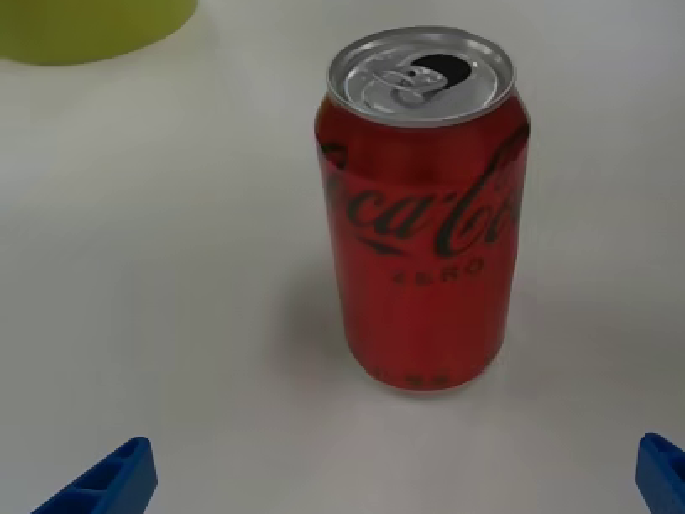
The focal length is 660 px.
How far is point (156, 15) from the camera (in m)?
0.469
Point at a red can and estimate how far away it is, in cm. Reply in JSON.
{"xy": [423, 214], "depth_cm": 18.5}
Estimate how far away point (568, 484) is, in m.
0.227
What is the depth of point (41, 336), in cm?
28.3
